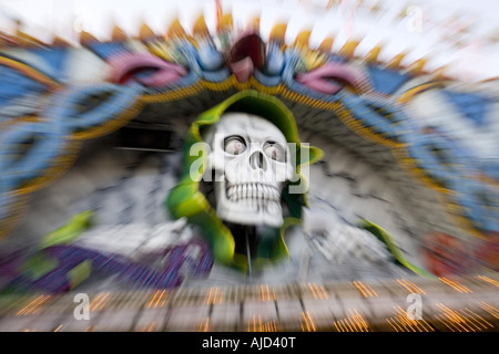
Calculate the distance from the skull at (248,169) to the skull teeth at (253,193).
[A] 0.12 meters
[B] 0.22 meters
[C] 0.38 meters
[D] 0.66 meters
B

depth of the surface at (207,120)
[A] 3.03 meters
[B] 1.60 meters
A

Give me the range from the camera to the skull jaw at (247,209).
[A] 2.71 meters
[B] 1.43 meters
A

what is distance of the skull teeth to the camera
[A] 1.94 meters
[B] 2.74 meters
B

